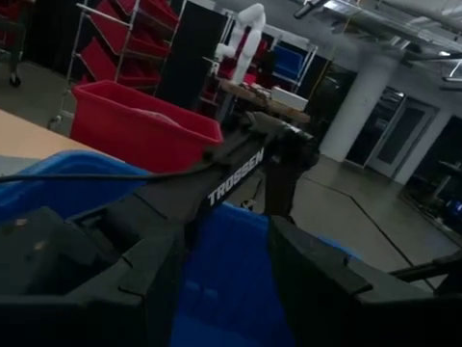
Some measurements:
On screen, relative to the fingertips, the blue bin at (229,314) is lower.
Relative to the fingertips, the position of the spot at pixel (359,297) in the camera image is lower.
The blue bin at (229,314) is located 38.7 cm from the end effector's fingertips.
